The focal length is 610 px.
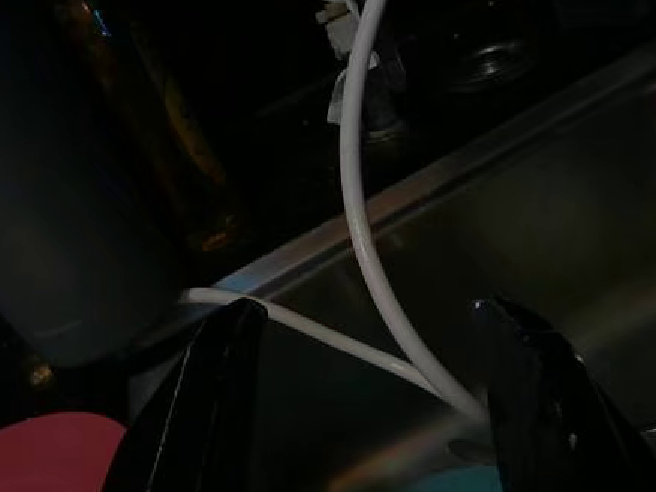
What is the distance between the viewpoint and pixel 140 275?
1.193 ft

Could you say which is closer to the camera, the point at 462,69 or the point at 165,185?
the point at 165,185

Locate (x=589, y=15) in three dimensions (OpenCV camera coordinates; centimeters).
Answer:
(21.2, -18.6, 49.1)

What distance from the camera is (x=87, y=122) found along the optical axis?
1.119 feet

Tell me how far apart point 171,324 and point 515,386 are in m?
0.338

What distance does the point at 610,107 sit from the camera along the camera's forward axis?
1.447 ft

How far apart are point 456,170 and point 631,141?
0.453 feet

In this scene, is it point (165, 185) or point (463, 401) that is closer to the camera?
point (463, 401)

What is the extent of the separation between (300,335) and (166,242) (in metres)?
0.108

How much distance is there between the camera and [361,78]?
0.316m

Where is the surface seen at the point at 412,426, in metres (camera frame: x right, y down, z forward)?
(0.065, 0.139, 0.468)

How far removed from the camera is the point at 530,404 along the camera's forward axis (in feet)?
0.268

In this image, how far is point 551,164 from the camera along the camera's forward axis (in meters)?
0.441

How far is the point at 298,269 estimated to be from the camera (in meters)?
0.415

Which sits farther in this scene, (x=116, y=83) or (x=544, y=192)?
(x=544, y=192)

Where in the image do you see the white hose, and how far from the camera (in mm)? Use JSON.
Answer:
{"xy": [354, 161], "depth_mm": 308}

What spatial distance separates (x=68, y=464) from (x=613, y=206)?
40.8 centimetres

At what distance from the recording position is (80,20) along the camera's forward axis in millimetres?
351
